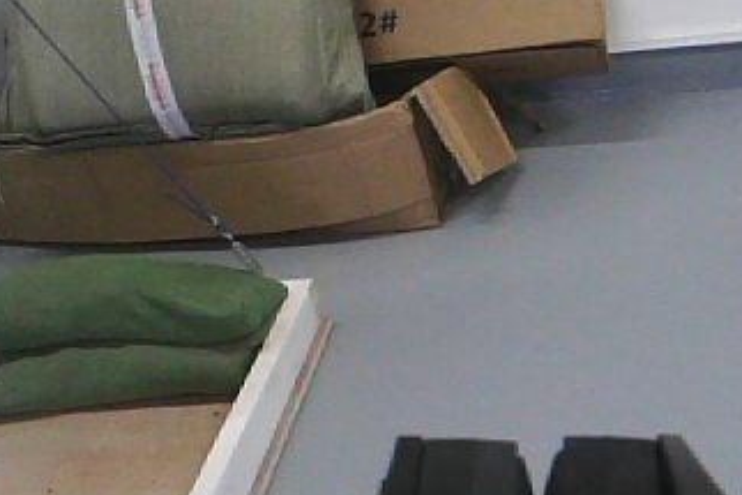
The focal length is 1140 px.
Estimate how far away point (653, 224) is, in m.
2.03
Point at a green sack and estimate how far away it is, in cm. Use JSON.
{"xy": [70, 300], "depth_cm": 165.3}
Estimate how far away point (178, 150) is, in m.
2.02
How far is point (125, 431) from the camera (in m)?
1.65
